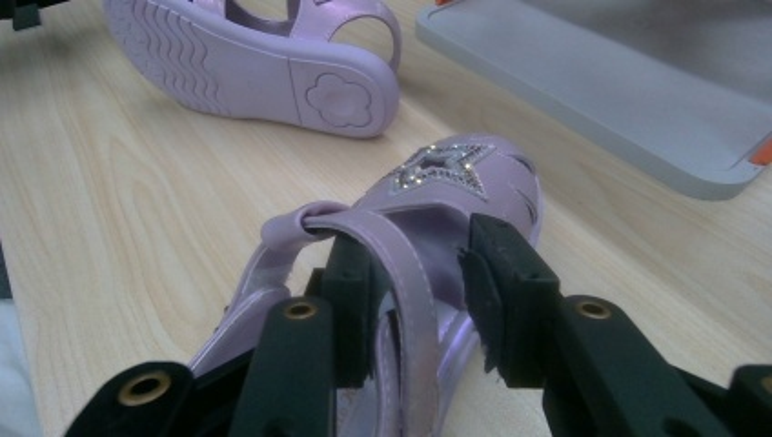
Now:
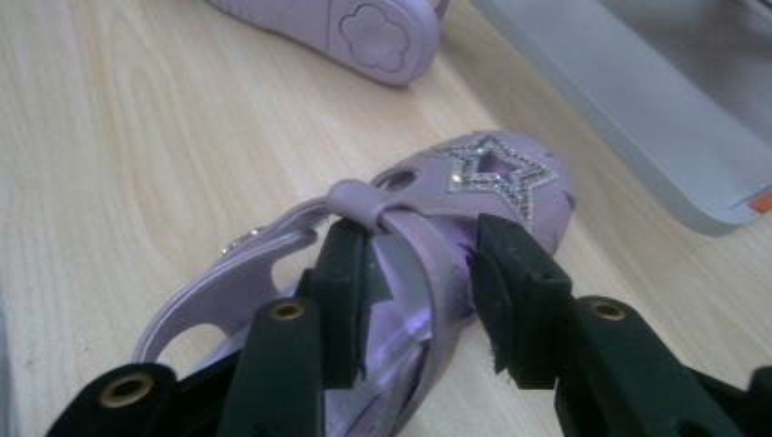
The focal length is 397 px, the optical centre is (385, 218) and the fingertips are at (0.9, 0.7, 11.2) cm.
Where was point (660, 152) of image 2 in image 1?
[641, 132]
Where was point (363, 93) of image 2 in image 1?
[342, 152]
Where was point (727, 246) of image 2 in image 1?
[742, 207]
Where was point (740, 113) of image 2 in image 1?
[715, 76]
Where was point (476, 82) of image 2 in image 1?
[447, 115]
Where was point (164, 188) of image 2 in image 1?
[174, 285]
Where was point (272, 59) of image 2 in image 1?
[254, 143]
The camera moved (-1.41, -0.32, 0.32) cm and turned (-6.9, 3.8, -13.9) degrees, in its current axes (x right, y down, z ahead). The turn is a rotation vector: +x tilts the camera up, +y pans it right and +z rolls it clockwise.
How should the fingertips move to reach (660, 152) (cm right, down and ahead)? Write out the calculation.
In image 1: (641, 132)
Lens distortion: small
Corrected for the turn = (641, 132) rotated by (6.9, -3.8, 13.9) degrees = (629, 146)
Parallax in x = 629 − 660 = -31 px
Pixels from centre = 629 − 385 = 244 px
Depth = (focal length × move right − pixels from centre × move ahead) ÷ parallax = (397 × (-1.41) − 244 × 0.32) ÷ (-31) = (-559.77 − 78.08) ÷ (-31) = -637.85 ÷ (-31) = 20.6 cm
Right of the camera ≈ 14.4 cm
Down from the camera ≈ -3.5 cm
Offset = (right, down, depth) − fingertips = (14.4, -3.5, 20.6) − (0.9, 0.7, 11.2) = (13.5, -4.2, 9.4) cm
Would the fingertips close on that exact spot? no
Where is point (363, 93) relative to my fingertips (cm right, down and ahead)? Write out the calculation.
In image 1: (342, 152)
Lens distortion: small
Corrected for the turn = (342, 152) rotated by (6.9, -3.8, 13.9) degrees = (337, 89)
Parallax in x = 337 − 363 = -26 px
Pixels from centre = 337 − 385 = -48 px
Depth = (focal length × move right − pixels from centre × move ahead) ÷ parallax = (397 × (-1.41) − (-48) × 0.32) ÷ (-26) = (-559.77 − (-15.36)) ÷ (-26) = -544.41 ÷ (-26) = 20.9 cm
Right of the camera = (x − centre x) × depth ÷ focal length = (363 − 385) × 20.9 ÷ 397 = -1.2 cm
Down from the camera = (y − centre y) × depth ÷ focal length = (93 − 218) × 20.9 ÷ 397 = -6.6 cm
Offset = (right, down, depth) − fingertips = (-1.2, -6.6, 20.9) − (0.9, 0.7, 11.2) = (-2.1, -7.3, 9.7) cm
Would the fingertips close on that exact spot? no
